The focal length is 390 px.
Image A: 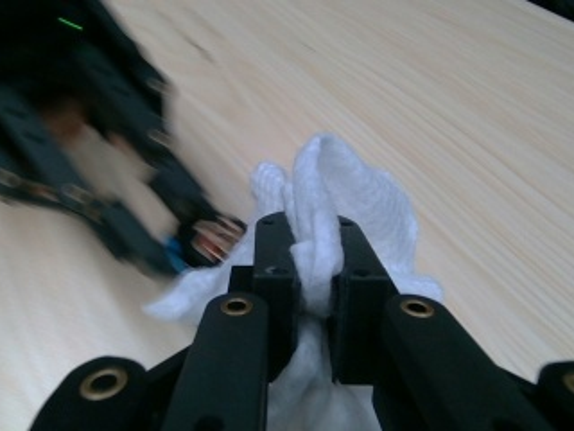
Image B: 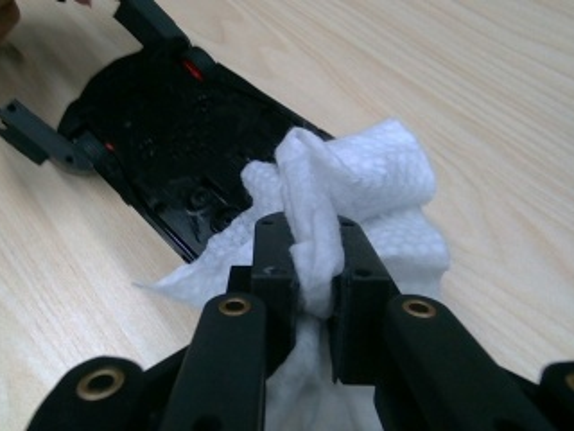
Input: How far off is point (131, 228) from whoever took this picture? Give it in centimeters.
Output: 16.0
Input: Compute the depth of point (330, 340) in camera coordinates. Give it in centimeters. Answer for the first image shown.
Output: 8.4
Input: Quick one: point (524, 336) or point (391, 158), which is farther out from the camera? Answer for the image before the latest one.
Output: point (391, 158)
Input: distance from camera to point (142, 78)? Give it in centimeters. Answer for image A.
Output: 15.2
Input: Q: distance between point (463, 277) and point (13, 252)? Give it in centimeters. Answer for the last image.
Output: 18.1
